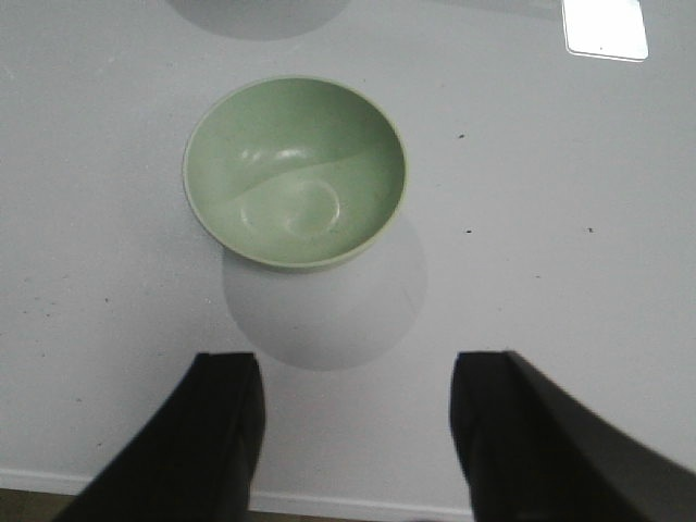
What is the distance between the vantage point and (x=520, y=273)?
367 mm

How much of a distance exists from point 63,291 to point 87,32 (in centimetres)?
21.8

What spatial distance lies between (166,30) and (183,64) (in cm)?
3.7

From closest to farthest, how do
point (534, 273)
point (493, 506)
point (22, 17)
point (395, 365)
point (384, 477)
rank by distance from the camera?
point (493, 506)
point (384, 477)
point (395, 365)
point (534, 273)
point (22, 17)

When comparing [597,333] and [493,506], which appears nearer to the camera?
[493,506]

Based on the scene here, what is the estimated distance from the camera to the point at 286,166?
390mm

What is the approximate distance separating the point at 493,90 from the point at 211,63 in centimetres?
22.5

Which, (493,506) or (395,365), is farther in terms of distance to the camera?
(395,365)

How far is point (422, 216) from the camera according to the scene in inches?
14.96

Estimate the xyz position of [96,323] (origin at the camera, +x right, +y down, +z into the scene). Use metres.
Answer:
(-0.154, 0.047, 0.334)

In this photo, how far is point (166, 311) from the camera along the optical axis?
1.116 ft

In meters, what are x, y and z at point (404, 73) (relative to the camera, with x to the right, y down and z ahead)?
(0.048, -0.141, 0.433)

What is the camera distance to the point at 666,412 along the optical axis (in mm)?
335

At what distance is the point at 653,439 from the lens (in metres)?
0.327

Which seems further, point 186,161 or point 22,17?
point 22,17

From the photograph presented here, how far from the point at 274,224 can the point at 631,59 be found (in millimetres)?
336

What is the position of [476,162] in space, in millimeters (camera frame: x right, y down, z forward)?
(99, -64, 402)

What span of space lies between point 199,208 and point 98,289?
0.087m

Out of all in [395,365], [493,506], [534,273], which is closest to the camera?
[493,506]

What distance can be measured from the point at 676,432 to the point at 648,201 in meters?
0.163

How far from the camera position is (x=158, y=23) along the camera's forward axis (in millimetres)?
436

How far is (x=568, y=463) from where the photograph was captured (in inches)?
2.99

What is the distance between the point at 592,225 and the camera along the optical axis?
0.386m
